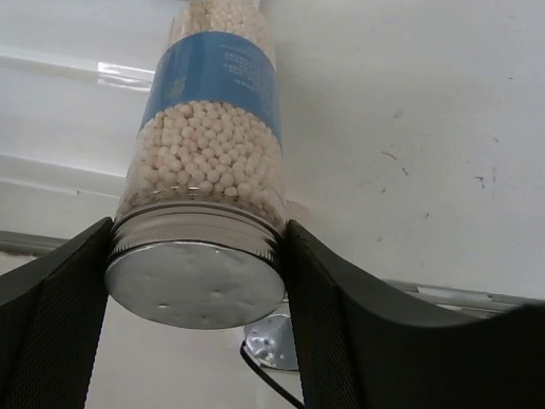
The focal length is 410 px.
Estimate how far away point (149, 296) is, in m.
0.129
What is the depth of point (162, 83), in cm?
17.1
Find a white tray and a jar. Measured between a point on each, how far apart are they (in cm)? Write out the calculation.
White tray: at (40, 39), depth ≈ 35.2 cm
Jar: at (199, 226), depth ≈ 11.5 cm
Difference across the image ≈ 20.0 cm
Depth difference = 35.2 - 11.5 = 23.7 cm
Distance = √(difference across the image² + depth difference²) = √(20.0² + 23.7²) = 31.0 cm
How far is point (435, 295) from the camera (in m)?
0.442
